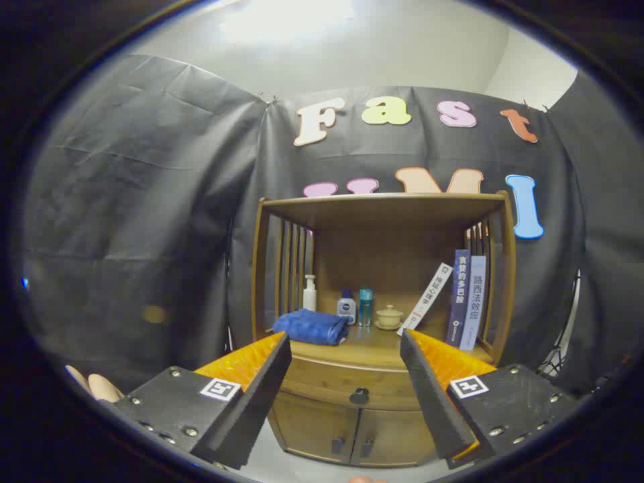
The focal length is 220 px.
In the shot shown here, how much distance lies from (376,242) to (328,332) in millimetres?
401

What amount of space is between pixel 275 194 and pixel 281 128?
515 millimetres

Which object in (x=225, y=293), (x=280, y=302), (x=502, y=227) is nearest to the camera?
(x=502, y=227)

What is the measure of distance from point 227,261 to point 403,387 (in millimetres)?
837

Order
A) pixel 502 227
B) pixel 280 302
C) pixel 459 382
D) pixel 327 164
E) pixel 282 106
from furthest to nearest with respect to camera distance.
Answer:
1. pixel 282 106
2. pixel 327 164
3. pixel 280 302
4. pixel 502 227
5. pixel 459 382

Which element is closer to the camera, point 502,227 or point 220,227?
point 502,227

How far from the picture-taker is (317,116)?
1.046m

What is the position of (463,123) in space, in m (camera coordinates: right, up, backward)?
(0.652, 0.672, -0.744)

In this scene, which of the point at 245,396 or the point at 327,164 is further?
the point at 327,164

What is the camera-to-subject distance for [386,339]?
1.670ft

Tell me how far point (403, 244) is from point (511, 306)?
0.453 meters

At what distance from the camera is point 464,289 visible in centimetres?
40.4

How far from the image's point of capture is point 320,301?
777 millimetres

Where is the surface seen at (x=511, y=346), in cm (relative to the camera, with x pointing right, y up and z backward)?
(71.4, -46.4, -50.6)

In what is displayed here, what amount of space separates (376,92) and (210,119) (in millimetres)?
913

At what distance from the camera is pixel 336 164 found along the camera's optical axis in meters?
0.919

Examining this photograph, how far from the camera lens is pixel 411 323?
496mm

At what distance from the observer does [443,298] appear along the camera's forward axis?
602mm

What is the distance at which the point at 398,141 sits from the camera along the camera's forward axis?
2.751 feet

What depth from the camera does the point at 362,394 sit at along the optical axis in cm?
31.5

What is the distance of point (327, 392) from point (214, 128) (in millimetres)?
1242

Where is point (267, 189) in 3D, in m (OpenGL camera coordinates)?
(-0.254, 0.275, -0.973)

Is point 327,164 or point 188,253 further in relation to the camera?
point 327,164
